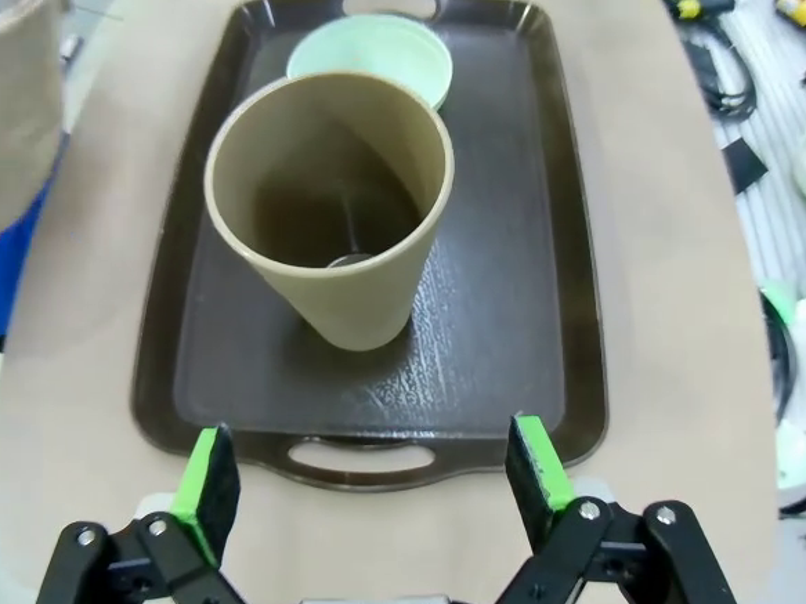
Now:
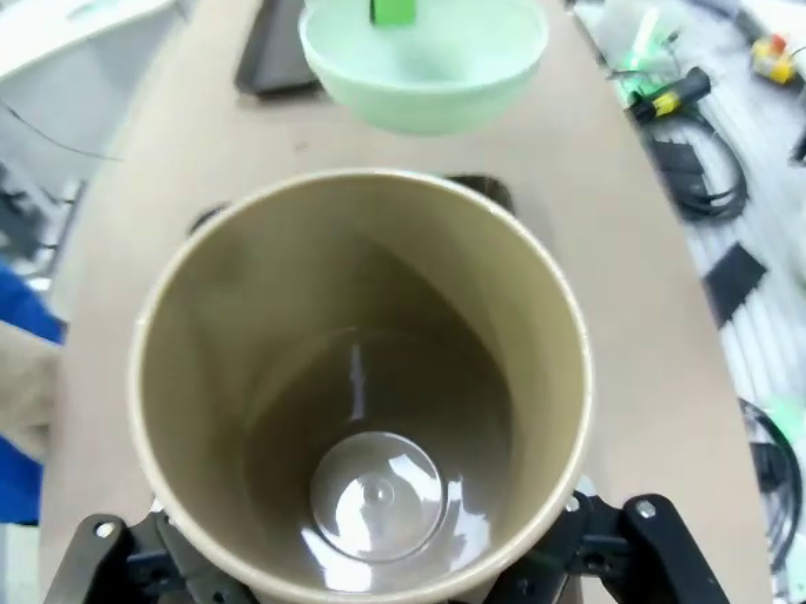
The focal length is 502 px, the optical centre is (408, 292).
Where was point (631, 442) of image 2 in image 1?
[647, 255]
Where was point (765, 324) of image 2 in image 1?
[762, 216]
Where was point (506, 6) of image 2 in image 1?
out of view
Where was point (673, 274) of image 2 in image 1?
[692, 124]
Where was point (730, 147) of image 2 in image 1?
[744, 61]
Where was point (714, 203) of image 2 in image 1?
[724, 101]
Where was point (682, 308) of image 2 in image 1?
[698, 153]
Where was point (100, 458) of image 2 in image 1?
[99, 226]
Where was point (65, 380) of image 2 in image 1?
[72, 156]
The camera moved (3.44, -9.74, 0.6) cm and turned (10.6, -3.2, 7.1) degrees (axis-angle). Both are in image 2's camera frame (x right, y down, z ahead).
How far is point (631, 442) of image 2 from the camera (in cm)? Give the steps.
Same point in image 1: (647, 255)
Lens distortion: too large to triangulate
Estimated depth ≈ 33.0 cm
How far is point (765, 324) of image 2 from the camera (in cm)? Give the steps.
Same point in image 1: (762, 216)
Lens distortion: too large to triangulate
Estimated depth ≈ 50.6 cm
